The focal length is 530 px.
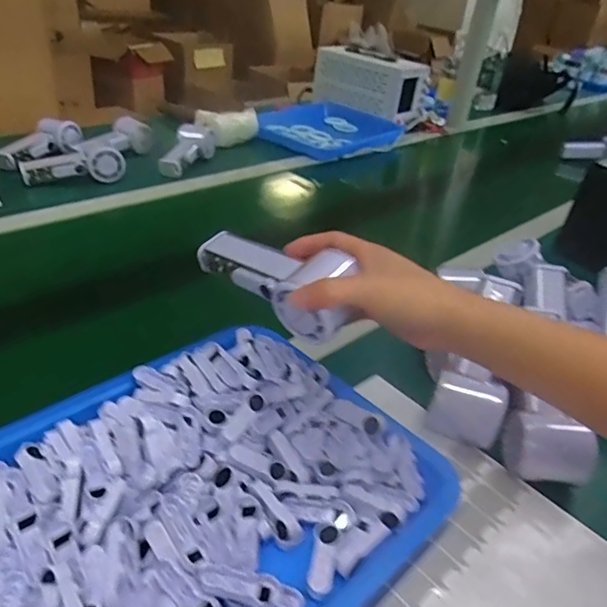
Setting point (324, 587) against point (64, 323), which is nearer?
point (324, 587)

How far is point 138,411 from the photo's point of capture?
0.422 meters

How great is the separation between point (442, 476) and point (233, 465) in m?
0.163

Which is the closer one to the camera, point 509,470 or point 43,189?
point 509,470

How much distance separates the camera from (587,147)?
126.5cm

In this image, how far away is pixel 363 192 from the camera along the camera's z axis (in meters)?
1.369

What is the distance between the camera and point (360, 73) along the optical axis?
4.213ft

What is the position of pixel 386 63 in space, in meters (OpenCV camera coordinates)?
(0.191, -0.553, 1.223)

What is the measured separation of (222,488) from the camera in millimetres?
381

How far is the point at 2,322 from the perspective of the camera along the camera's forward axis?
0.695 m

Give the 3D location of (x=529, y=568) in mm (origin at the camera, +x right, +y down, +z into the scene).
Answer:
(165, 194, 388)

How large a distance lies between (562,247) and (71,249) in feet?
2.419

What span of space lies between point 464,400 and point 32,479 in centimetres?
33.9

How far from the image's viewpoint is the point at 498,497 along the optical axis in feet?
1.427

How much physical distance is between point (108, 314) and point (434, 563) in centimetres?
55.3

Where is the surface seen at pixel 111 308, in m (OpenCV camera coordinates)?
(-0.274, 0.006, 0.756)

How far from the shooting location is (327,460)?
1.359 ft

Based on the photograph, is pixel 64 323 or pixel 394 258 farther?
pixel 64 323

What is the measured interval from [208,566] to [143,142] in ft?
2.807

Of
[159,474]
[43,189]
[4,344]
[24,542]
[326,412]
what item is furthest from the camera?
[43,189]

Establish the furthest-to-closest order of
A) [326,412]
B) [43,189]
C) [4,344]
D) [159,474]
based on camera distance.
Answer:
[43,189]
[4,344]
[326,412]
[159,474]

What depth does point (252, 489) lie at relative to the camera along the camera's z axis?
1.278 feet

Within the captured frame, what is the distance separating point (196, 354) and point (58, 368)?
34.1 cm
